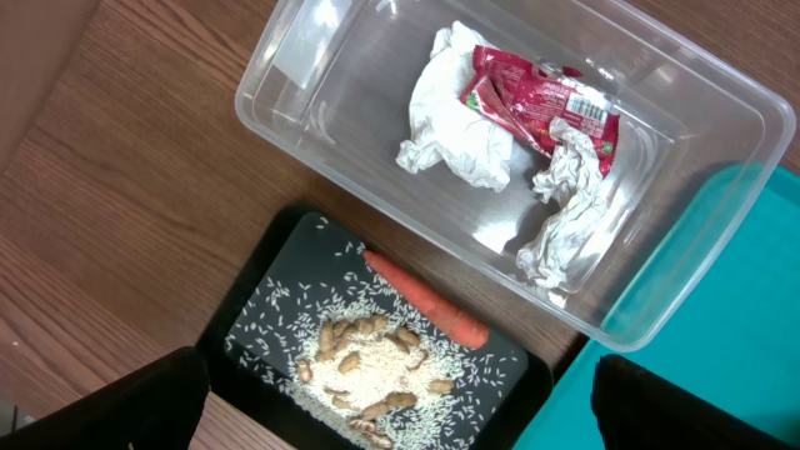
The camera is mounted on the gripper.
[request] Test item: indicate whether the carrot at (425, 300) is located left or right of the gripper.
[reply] Right, I think.
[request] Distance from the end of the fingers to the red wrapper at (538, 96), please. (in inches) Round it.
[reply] My estimate: 11in.
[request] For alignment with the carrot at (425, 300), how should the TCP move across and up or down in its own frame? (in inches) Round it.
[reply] The gripper should go 1in right and 5in down.
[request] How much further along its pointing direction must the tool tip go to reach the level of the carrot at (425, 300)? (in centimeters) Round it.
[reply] 21cm more.
